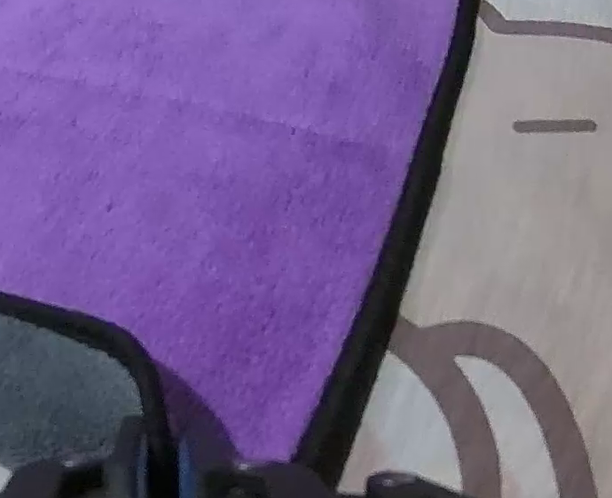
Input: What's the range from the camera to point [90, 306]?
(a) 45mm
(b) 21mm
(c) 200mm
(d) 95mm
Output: (c)
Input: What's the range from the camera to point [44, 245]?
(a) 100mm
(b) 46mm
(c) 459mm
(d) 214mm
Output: (d)
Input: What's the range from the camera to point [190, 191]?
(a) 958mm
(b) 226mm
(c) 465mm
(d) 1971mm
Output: (b)
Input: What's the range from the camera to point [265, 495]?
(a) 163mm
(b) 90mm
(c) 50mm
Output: (b)
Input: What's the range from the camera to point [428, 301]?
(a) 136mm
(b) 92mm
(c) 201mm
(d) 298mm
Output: (c)
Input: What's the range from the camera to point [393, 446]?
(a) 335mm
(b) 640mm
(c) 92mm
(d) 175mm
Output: (d)
